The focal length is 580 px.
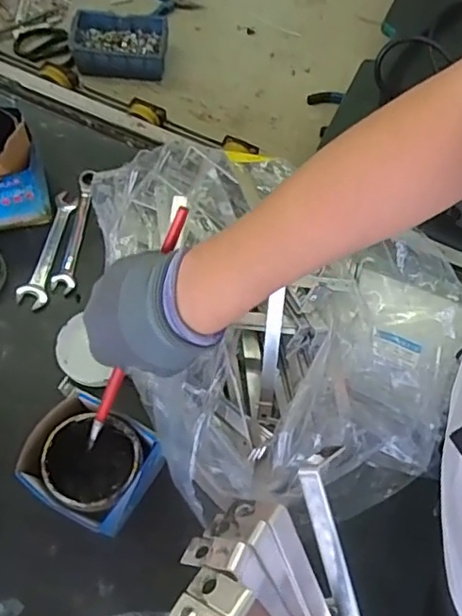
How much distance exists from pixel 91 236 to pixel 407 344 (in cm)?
40.6

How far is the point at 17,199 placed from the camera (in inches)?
27.21

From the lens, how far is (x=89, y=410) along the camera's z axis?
0.564 m

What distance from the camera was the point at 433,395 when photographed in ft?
2.101

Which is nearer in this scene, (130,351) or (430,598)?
(130,351)

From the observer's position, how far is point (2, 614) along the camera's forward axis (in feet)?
1.873

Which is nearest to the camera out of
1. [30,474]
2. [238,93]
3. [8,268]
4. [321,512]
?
[321,512]

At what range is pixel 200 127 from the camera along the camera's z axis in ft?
2.978

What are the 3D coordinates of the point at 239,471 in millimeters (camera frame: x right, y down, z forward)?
(10, 165, 589)

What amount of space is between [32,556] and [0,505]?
6.1 centimetres

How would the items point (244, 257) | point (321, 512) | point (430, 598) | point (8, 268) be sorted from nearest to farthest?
point (321, 512)
point (244, 257)
point (430, 598)
point (8, 268)

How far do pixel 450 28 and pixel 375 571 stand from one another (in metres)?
0.798

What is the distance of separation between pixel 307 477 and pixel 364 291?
1.277ft

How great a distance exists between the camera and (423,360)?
648 millimetres

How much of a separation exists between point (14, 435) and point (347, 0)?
0.917 metres

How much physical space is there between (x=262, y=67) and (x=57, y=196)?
43.4cm

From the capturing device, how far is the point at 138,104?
2.820 feet

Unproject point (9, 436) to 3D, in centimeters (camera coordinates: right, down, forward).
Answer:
(-23.3, 13.8, 64.6)

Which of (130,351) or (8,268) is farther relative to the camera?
(8,268)

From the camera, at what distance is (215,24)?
1015 mm

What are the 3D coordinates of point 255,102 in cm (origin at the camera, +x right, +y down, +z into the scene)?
(4.4, -32.7, 93.9)

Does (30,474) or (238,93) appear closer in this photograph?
(30,474)

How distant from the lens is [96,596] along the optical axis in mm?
579
